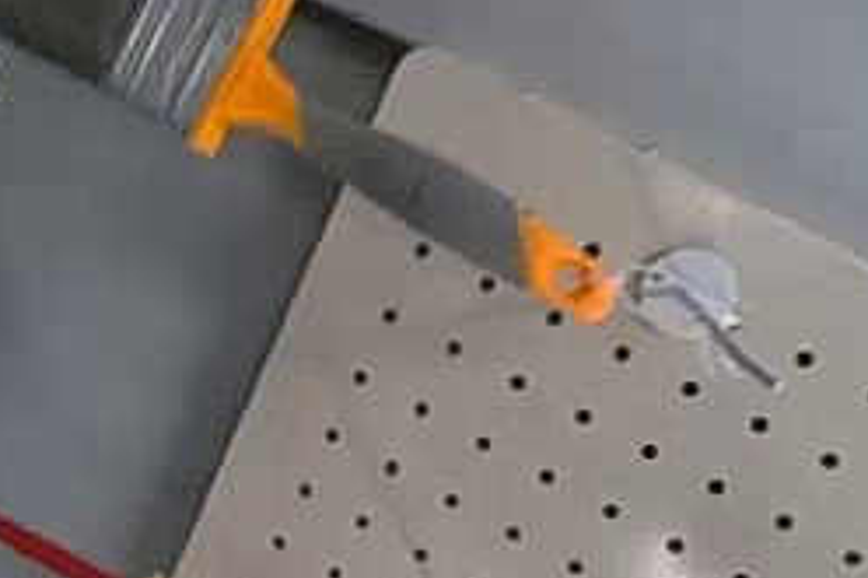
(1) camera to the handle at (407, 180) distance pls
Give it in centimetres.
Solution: Approximately 22.7 centimetres.
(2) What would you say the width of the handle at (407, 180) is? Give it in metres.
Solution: Approximately 0.021 metres.
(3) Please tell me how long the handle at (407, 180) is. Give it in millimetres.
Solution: Approximately 110 millimetres.
